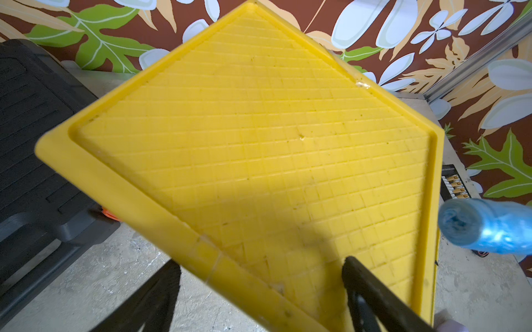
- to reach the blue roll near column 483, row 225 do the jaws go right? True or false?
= True.
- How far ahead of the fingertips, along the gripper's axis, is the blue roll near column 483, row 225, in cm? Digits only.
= 4.4
